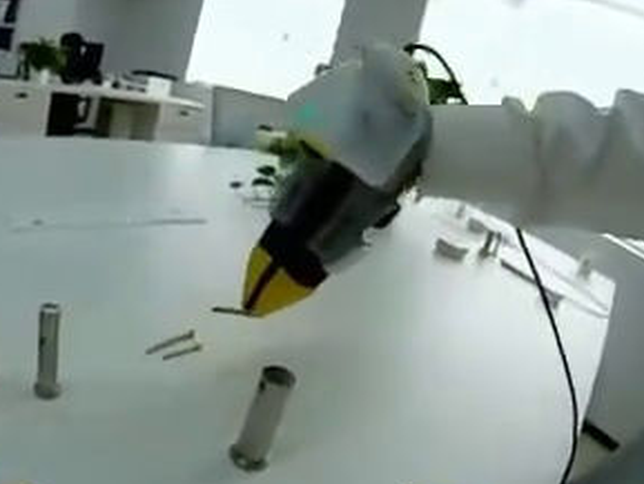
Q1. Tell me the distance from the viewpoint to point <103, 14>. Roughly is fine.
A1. The camera is 490 cm from point <103, 14>.

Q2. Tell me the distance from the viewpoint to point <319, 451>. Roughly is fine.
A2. The camera is 30 cm from point <319, 451>.

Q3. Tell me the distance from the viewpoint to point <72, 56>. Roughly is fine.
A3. The camera is 318 cm from point <72, 56>.

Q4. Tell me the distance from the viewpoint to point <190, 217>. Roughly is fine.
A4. The camera is 68 cm from point <190, 217>.

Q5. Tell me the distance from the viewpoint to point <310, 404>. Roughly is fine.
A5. The camera is 34 cm from point <310, 404>.

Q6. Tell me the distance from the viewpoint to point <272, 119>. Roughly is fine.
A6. The camera is 194 cm from point <272, 119>.

